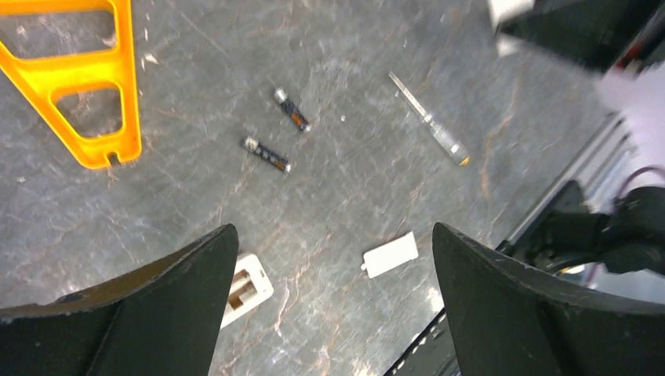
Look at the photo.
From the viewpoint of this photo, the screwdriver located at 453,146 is 38 centimeters away.
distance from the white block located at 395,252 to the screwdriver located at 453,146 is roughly 14 centimeters
